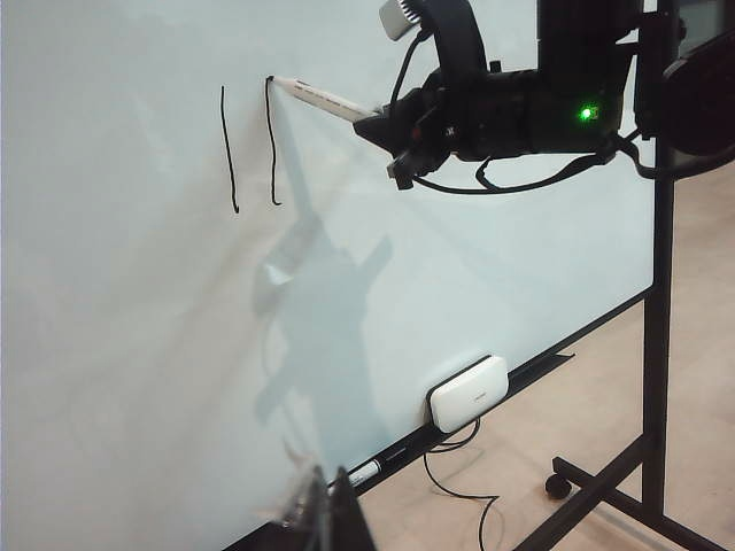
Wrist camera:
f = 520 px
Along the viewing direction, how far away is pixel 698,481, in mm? 1362 mm
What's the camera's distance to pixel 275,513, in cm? 58.2 cm
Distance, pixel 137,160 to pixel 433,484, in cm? 134.3 cm
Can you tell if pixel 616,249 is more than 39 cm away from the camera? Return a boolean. true
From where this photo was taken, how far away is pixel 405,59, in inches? 21.0 in
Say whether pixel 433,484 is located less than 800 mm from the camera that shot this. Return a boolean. false
